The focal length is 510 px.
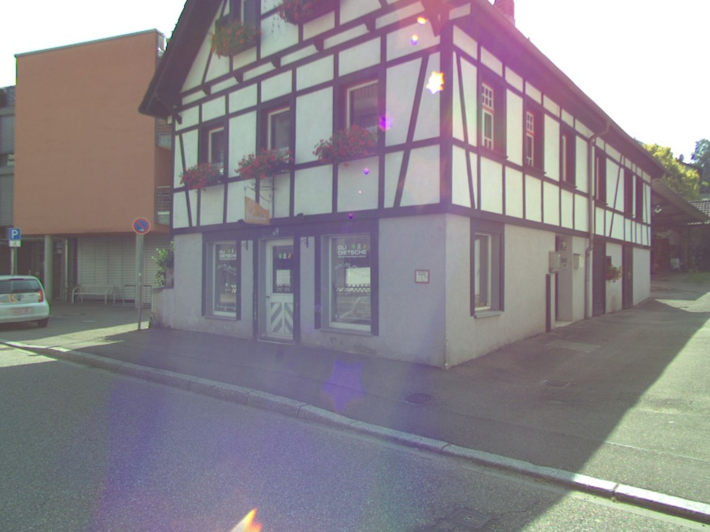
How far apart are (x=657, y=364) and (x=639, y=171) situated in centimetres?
1246

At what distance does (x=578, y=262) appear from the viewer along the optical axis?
41.6ft

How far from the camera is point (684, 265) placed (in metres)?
40.2

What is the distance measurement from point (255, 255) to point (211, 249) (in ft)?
5.53

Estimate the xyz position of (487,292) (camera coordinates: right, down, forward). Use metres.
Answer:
(2.40, 0.46, 9.57)

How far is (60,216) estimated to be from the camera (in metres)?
20.5

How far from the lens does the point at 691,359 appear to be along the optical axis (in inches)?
334

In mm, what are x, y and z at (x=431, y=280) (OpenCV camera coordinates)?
(1155, 216, 7918)

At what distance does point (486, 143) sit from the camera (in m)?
9.07

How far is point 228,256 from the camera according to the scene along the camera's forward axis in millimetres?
11411

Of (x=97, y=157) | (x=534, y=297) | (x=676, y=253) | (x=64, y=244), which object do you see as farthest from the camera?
(x=676, y=253)

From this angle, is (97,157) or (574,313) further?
(97,157)

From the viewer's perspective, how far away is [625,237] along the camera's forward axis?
54.7ft

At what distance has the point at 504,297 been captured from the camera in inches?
371

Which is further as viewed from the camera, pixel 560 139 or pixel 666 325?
pixel 666 325

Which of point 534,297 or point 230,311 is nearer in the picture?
point 534,297

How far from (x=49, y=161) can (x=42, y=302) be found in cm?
937

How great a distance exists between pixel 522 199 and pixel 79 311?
56.9ft

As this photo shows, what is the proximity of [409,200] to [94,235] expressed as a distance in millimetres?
17011

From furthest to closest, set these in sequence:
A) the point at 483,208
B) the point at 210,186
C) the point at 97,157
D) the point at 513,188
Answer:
the point at 97,157 > the point at 210,186 > the point at 513,188 > the point at 483,208

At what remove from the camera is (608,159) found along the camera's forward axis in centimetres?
1516

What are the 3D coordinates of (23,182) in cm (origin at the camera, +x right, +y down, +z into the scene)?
(-1414, -344, 2116)

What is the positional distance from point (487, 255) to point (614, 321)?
18.5 ft
